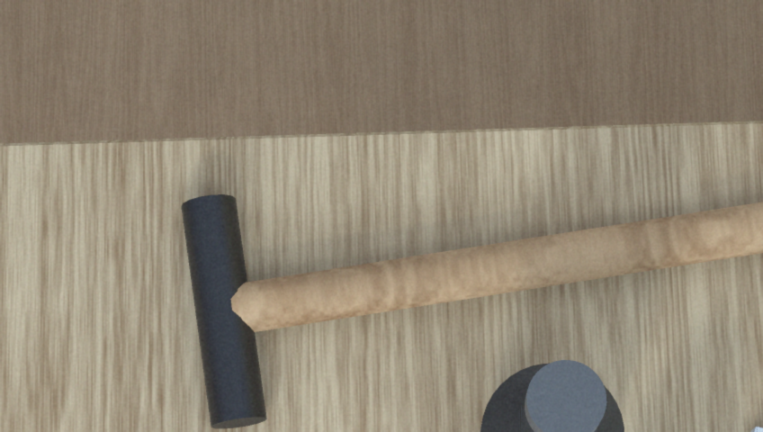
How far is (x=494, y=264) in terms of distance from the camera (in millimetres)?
1023

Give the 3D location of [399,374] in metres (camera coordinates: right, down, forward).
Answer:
(0.009, 0.077, 1.037)

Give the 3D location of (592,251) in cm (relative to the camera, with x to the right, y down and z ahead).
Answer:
(10.1, 1.7, 102.3)

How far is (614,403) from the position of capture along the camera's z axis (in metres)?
0.887

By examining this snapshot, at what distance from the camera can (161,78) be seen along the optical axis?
1.976 meters

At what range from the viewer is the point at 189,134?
1.963 meters

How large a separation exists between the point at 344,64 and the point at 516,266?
97.2 centimetres

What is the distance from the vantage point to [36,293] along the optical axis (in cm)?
105.1

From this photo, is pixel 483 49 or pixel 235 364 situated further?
pixel 483 49

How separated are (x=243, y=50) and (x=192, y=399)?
3.200 feet

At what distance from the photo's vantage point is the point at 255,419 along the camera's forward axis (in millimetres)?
1018

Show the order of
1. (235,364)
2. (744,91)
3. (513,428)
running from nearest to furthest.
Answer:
1. (513,428)
2. (235,364)
3. (744,91)

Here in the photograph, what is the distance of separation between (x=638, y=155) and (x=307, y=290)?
0.180 metres

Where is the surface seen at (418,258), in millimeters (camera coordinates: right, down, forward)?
(18, 21, 1029)

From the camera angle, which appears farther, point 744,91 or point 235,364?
point 744,91

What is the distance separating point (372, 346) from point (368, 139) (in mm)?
105

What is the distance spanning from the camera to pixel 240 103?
6.459ft

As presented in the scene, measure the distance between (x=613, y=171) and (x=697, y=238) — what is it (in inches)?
2.38

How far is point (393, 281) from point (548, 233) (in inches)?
3.35

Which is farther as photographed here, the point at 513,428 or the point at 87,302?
the point at 87,302

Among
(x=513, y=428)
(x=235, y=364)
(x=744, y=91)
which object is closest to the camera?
(x=513, y=428)

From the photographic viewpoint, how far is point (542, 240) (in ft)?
3.374

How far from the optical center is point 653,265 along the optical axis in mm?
1028
